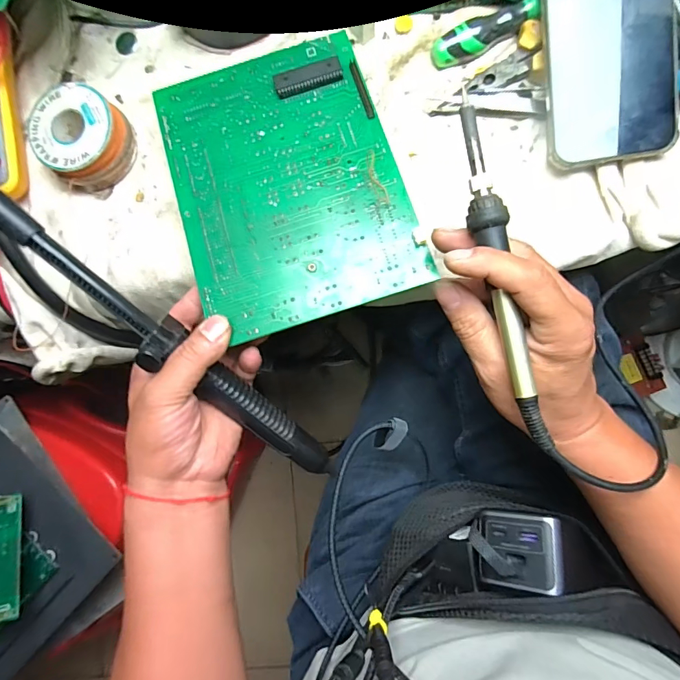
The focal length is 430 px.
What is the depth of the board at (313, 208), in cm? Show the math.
Opposite edges: (245, 61), (329, 315)
Physical size ≈ 19.2 cm
Apparent size = sqrt((329 - 245)^2 + (315 - 61)^2) = 268 px
Distance from the camera = focal length * physical size / apparent size = 430 * 19.2 / 268 = 30.8 cm
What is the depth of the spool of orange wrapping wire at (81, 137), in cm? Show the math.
Opposite edges: (38, 100), (127, 174)
Physical size ≈ 9.2 cm
Apparent size = sqrt((127 - 38)^2 + (174 - 100)^2) = 116 px
Distance from the camera = focal length * physical size / apparent size = 430 * 9.2 / 116 = 34.1 cm
